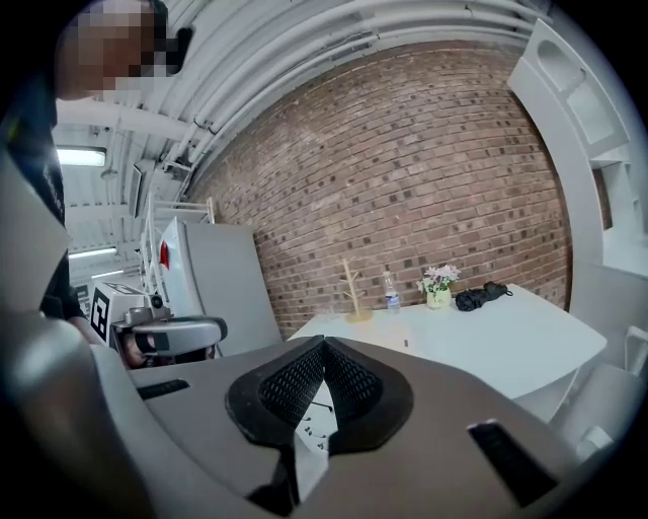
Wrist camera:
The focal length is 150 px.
What's the camera's distance to pixel (206, 183)? 1455 mm
distance from camera to pixel (285, 130)? 944 mm
Not the pixel distance, the real one: how far is pixel (285, 130) from pixel (261, 192)? 520 mm
What's the additional depth of pixel (197, 206) compared with pixel (229, 284)? 375 mm
In this picture, how far from the camera is pixel (261, 192)? 1096 mm
How far would I have to move to get from pixel (356, 266) to pixel (197, 206) in a straight line? 1578 mm
What's the depth of pixel (356, 266) in this frame? 871 mm
Say the depth of pixel (204, 253). 725 mm
